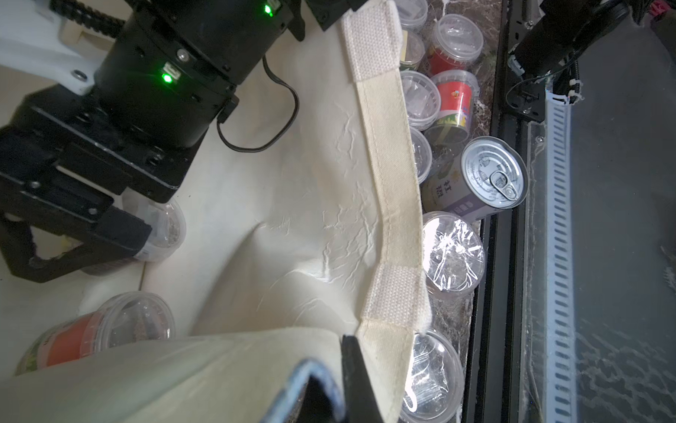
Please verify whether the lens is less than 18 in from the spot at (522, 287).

Yes

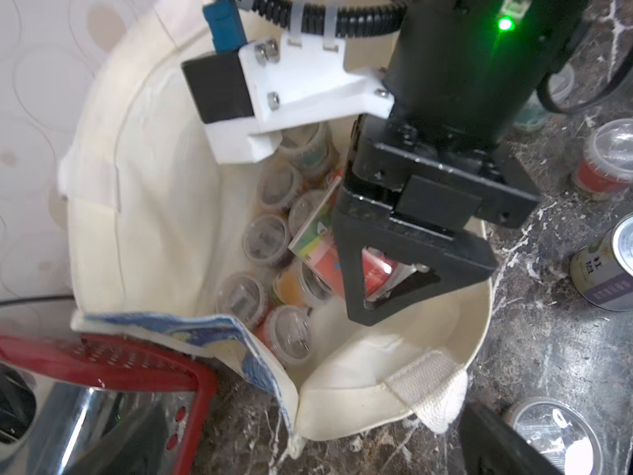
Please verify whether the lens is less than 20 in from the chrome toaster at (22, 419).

Yes

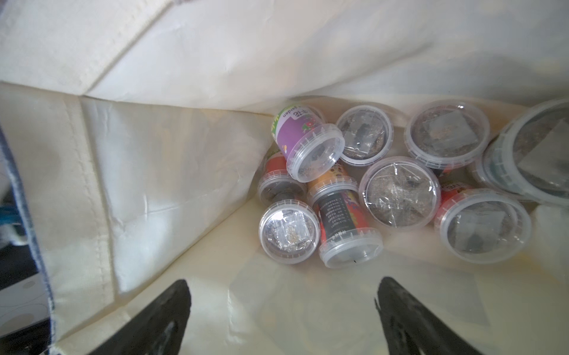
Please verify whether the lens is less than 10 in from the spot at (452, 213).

Yes

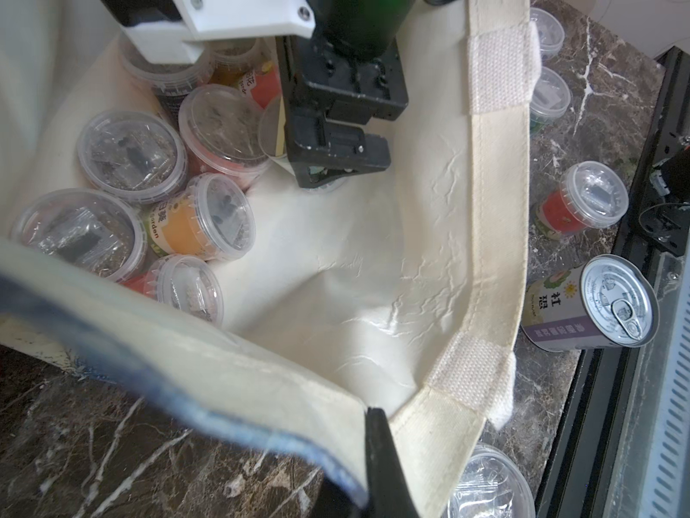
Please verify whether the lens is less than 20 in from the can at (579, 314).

Yes

